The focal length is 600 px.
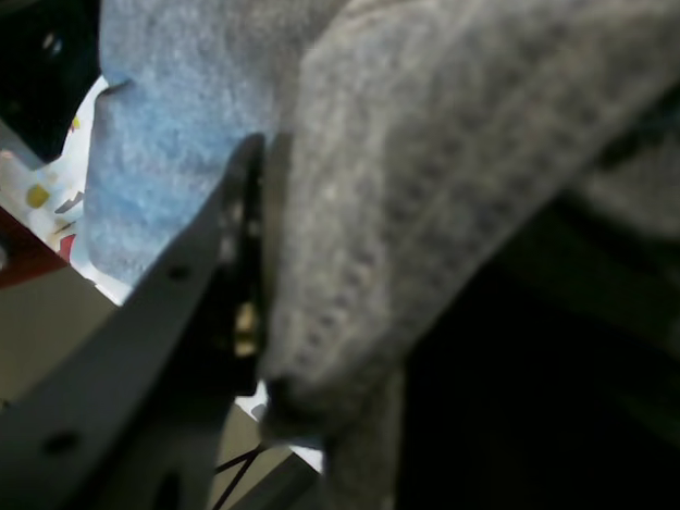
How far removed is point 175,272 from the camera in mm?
83

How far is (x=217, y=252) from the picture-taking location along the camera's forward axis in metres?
0.09

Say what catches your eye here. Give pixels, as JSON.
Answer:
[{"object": "fabric", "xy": [490, 114]}]

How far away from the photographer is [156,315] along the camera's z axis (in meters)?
0.07

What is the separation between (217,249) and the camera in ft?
0.28

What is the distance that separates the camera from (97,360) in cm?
6.6

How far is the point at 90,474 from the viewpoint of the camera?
5.2 centimetres
